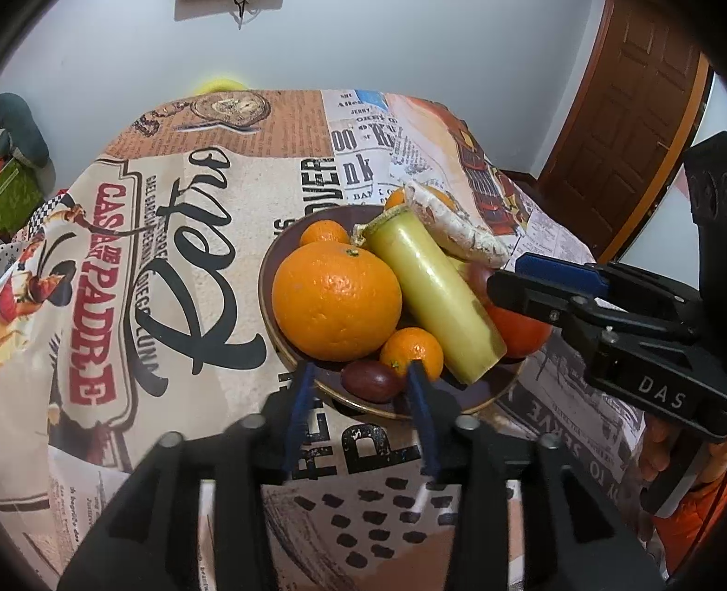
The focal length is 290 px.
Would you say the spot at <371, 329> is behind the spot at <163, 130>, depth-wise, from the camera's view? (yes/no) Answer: No
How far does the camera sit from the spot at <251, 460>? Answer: 61 mm
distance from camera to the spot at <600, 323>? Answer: 76 mm
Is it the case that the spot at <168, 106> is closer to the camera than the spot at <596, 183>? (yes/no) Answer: Yes
